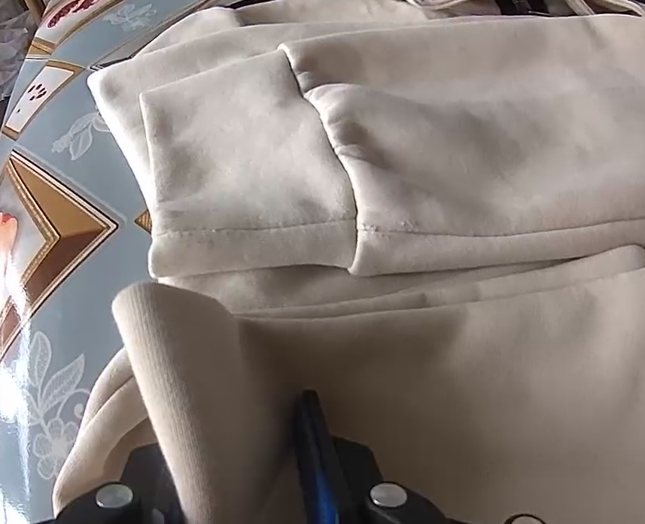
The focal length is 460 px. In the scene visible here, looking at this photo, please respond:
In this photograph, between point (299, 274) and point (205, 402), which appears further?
point (299, 274)

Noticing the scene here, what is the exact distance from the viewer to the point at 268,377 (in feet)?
0.372

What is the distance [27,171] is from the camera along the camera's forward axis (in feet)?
0.695

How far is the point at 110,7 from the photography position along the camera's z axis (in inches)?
12.55

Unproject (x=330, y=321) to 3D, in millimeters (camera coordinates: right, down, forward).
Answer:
(2, 16, 127)

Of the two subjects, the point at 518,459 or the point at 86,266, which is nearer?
the point at 518,459

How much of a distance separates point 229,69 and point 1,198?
0.148 meters

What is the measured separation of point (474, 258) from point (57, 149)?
209mm

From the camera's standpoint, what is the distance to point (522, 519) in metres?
0.069

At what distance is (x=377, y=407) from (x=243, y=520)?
5.1cm

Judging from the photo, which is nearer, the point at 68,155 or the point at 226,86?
the point at 226,86

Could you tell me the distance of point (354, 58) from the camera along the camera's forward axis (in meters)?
0.202

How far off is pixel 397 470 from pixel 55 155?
8.62 inches

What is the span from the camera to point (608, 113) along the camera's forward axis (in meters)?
0.192

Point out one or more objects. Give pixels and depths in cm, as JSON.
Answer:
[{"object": "beige jacket", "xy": [505, 214], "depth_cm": 14.6}]

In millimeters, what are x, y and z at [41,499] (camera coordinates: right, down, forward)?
(-91, 79, 117)

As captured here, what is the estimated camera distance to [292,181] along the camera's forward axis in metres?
0.152

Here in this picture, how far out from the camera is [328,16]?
25.4 centimetres
